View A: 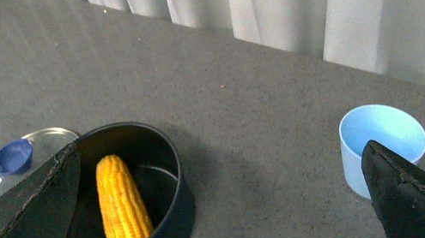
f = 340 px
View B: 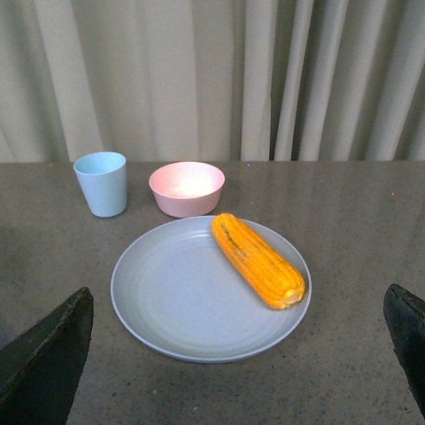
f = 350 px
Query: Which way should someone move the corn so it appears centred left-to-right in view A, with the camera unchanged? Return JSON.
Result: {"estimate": "right"}
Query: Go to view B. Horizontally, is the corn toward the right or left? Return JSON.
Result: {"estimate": "right"}
